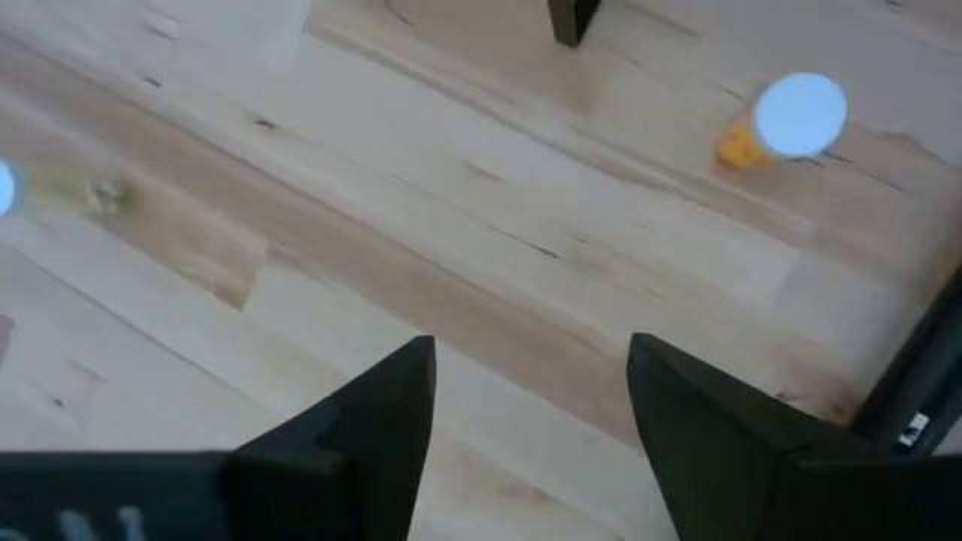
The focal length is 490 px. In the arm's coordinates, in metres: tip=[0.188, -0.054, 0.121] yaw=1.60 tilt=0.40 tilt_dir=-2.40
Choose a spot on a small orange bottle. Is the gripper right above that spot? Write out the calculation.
Small orange bottle: at (782, 120)
Where the gripper would land: (580, 295)
Error right in the image ≈ 0.068 m
Error up in the image ≈ 0.065 m
Image right, in the arm's axes = (cos(yaw), sin(yaw)) = (cos(1.60), sin(1.60)) = (-0.029, 1.000)
Image up, in the arm's axes = (-sin(yaw), cos(yaw)) = (-1.000, -0.029)
Move = error right · image right + error up · image up = 0.068 · (-0.029, 1.000) + 0.065 · (-1.000, -0.029) = (-0.067, 0.066) m
Target = tip + move = (0.188, -0.054) + (-0.067, 0.066) = (0.121, 0.012) m
Distance to move = √((-0.067)² + 0.066²) = 0.094 m
Lined up (within 0.02 m)? 0.094 ≥ 0.02, so no
